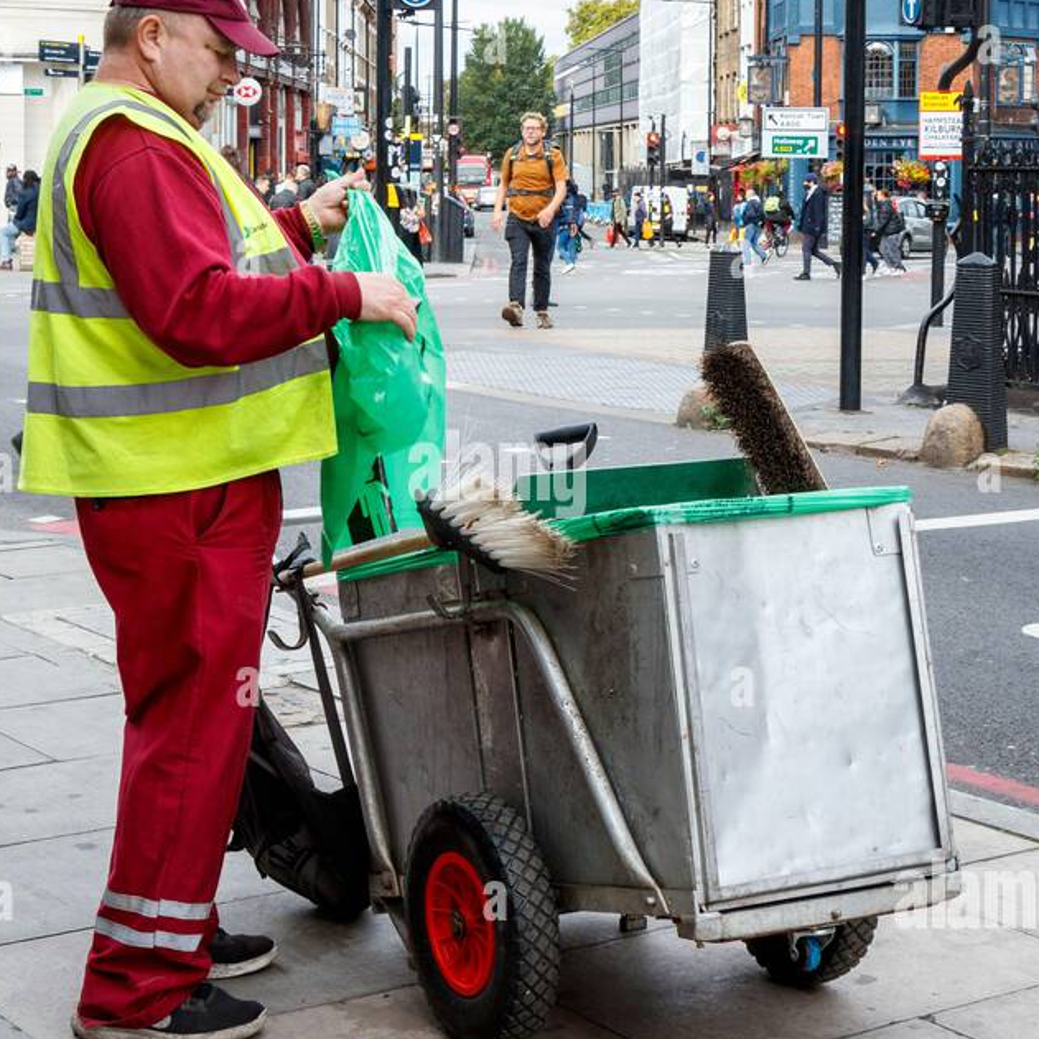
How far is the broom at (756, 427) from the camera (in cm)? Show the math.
Edge pixels: (716, 345), (797, 494)
Physical size ≈ 31.7 cm
Size in pixels = √((797 − 716)² + (494 − 345)²) = 170 px
Focal length ≈ 2310 px
Distance = focal length × physical size / size in pixels = 2310 × 31.7 / 170 = 430.7 cm
